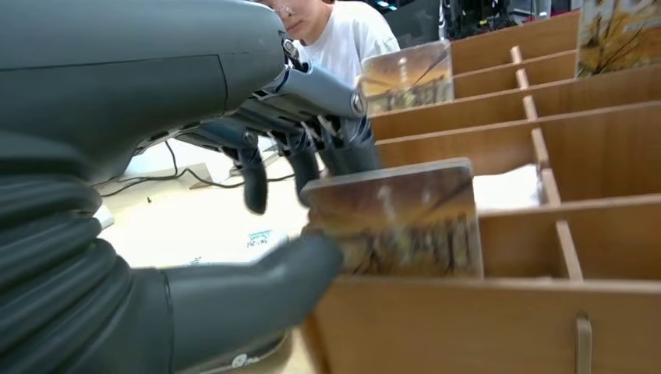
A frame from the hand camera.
point (605, 97) distance from viewpoint: 167 mm
point (585, 17) camera range: 149 mm
point (582, 88) z-depth: 169 mm
3D dist point (585, 17) to point (605, 97): 42 mm
